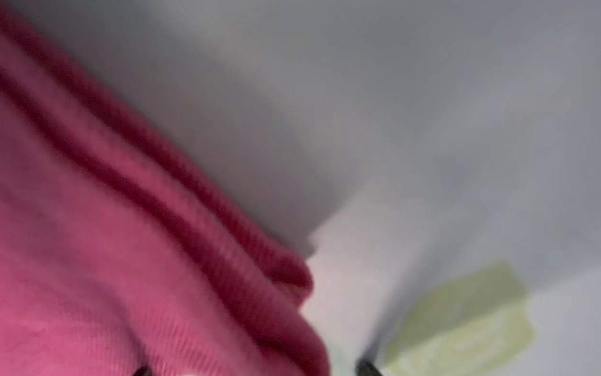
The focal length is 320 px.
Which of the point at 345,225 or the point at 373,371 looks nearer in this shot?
the point at 345,225

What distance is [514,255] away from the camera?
0.239 ft

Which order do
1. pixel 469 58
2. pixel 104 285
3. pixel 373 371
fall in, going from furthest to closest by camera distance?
pixel 373 371, pixel 104 285, pixel 469 58

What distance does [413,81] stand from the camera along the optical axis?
0.051 m

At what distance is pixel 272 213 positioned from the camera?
6.6 cm

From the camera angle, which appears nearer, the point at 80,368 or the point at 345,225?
the point at 345,225

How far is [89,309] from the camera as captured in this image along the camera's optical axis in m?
0.074

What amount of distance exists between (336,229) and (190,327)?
42 millimetres

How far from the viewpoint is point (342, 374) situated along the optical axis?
0.107 meters

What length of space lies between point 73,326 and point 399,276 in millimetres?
84

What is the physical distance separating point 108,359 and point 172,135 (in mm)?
73

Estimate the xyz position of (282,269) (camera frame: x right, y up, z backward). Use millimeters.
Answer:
(-4, -17, -72)

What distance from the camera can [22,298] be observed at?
70mm

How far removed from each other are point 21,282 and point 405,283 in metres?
0.091

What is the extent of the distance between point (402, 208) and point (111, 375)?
95 mm

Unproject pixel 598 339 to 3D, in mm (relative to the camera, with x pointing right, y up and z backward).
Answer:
(69, -34, -90)

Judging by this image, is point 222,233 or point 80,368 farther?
point 80,368

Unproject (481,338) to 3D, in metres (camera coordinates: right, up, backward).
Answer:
(0.045, -0.036, -0.092)

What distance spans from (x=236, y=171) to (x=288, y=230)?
1.7 centimetres

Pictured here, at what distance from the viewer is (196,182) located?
6.0 cm

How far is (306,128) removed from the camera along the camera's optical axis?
55 millimetres

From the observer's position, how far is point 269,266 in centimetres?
7.1

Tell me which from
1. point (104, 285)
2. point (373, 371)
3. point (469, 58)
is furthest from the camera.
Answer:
point (373, 371)
